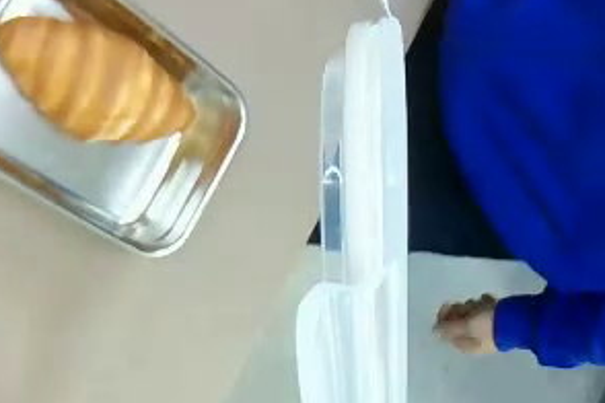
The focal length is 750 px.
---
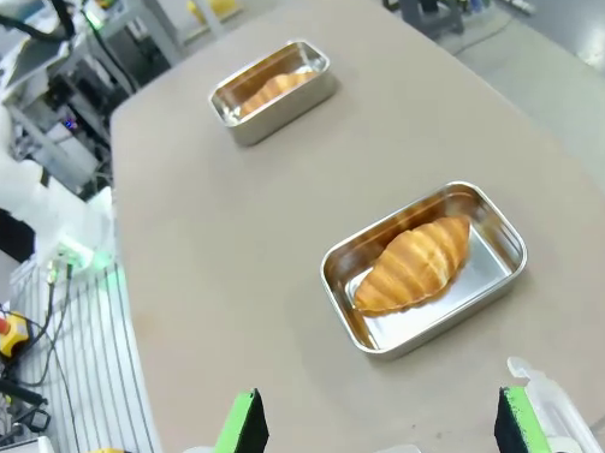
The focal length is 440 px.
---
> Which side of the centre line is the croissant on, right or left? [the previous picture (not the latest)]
Left
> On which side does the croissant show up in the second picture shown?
Right
